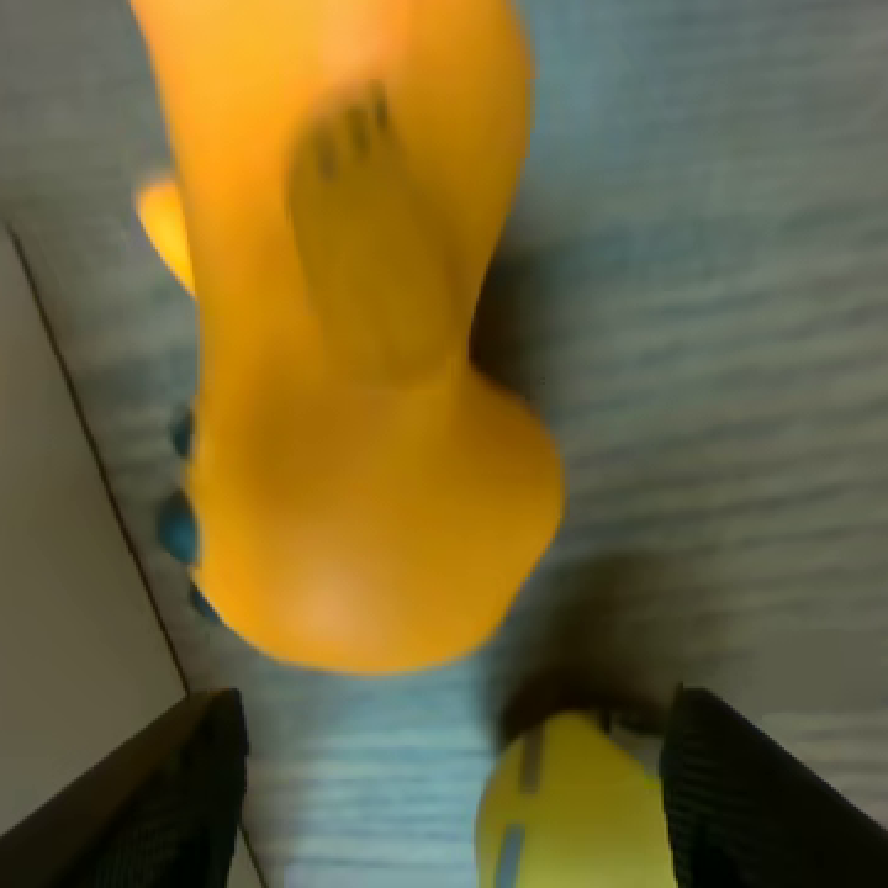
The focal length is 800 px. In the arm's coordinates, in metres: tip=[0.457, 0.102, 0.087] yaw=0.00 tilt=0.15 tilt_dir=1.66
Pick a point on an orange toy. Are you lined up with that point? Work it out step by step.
Orange toy: at (373, 467)
Going straight down, the gripper lands at: (442, 591)
Error right in the image ≈ -0.010 m
Error up in the image ≈ 0.022 m
Image right, in the arm's axes = (cos(yaw), sin(yaw)) = (cos(0.00), sin(0.00)) = (1.000, 0.000)
Image up, in the arm's axes = (-sin(yaw), cos(yaw)) = (0.000, 1.000)
Move = error right × image right + error up × image up = -0.010 × (1.000, 0.000) + 0.022 × (0.000, 1.000) = (-0.010, 0.022) m
New position = tip + move = (0.457, 0.102) + (-0.010, 0.022) = (0.447, 0.124) m
Length of the move = √((-0.010)² + 0.022²) = 0.024 m
Lined up (within 0.02 m)? 0.024 ≥ 0.02, so no
